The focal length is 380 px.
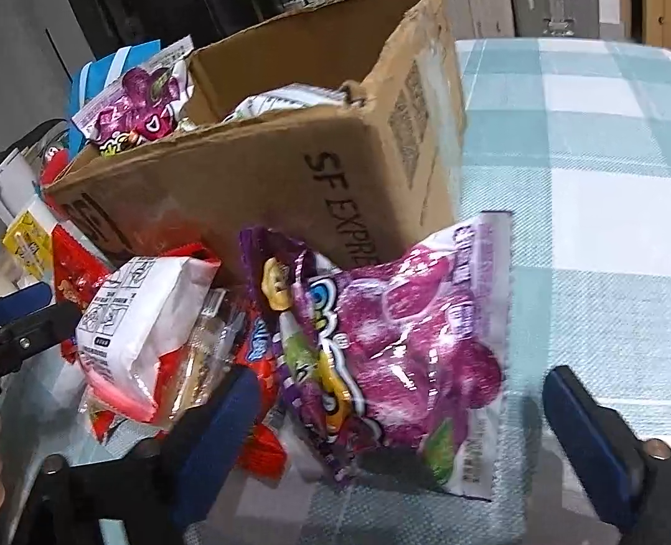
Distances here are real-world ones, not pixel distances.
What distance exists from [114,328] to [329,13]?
223 millimetres

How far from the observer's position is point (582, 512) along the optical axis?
0.316 feet

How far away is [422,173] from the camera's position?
0.415ft

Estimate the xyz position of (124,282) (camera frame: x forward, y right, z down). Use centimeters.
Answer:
(14.8, -9.2, 0.5)

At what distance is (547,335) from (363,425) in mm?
97

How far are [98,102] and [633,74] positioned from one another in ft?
1.543

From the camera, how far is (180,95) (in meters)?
0.203

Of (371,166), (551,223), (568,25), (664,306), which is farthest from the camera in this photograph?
(568,25)

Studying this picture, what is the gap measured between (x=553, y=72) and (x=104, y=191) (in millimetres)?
385

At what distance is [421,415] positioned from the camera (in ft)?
0.333

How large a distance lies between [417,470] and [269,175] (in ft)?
0.387

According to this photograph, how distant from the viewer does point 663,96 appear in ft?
0.731

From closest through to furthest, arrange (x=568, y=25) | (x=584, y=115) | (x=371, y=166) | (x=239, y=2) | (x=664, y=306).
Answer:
(x=371, y=166) → (x=664, y=306) → (x=584, y=115) → (x=568, y=25) → (x=239, y=2)

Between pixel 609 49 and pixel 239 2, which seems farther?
pixel 239 2

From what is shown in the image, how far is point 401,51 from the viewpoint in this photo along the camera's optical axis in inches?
4.24

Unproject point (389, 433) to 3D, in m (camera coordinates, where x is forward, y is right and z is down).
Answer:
(0.101, 0.014, 0.046)

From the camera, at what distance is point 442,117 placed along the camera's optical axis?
0.161 m

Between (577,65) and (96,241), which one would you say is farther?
(577,65)

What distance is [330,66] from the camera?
0.807ft

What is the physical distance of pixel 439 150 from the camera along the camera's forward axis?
15.5 centimetres

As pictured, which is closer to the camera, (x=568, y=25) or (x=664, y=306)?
(x=664, y=306)

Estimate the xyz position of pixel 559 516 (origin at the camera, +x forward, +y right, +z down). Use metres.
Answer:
(0.099, 0.076, 0.090)
